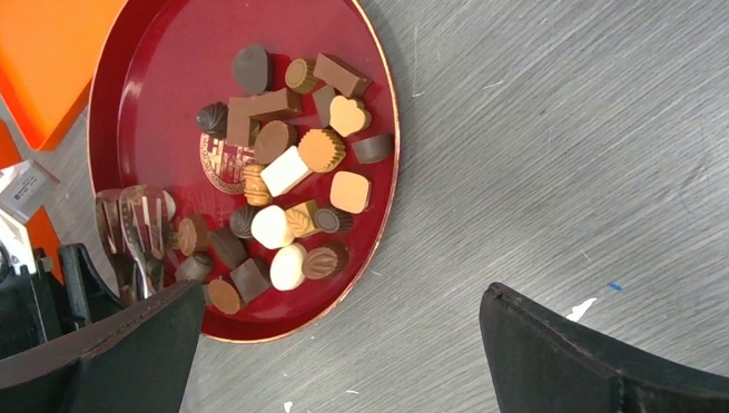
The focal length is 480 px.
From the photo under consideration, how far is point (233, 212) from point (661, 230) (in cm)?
29.6

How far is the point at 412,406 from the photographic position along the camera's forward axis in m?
0.336

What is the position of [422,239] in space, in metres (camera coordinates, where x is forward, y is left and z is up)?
(0.325, -0.039, -0.023)

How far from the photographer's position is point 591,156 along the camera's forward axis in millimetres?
278

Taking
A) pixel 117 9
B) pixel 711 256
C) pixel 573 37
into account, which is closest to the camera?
pixel 711 256

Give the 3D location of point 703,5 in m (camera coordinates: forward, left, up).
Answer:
(0.252, -0.170, 0.101)

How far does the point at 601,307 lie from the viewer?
280 millimetres

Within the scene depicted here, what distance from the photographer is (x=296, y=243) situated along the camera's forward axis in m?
0.357

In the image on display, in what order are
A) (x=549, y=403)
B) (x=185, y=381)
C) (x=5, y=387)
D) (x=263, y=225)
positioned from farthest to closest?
(x=263, y=225) > (x=185, y=381) > (x=549, y=403) > (x=5, y=387)

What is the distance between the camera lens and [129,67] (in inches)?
16.76

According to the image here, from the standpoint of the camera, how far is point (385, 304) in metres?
0.340

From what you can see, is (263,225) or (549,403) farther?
(263,225)

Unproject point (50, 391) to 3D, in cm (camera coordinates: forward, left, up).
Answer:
(7.1, 4.9, -2.9)

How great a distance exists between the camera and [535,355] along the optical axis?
10.6cm

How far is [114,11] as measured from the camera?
43.5cm

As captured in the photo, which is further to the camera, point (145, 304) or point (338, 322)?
point (338, 322)

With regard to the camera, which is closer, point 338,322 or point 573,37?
point 573,37

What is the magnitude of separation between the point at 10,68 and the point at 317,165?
41.5cm

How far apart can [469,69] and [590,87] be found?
0.230 ft

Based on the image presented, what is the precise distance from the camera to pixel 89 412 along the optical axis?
0.269 feet

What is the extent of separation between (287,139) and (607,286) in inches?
8.78

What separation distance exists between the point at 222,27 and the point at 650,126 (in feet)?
1.006

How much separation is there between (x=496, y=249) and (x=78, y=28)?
43.7cm
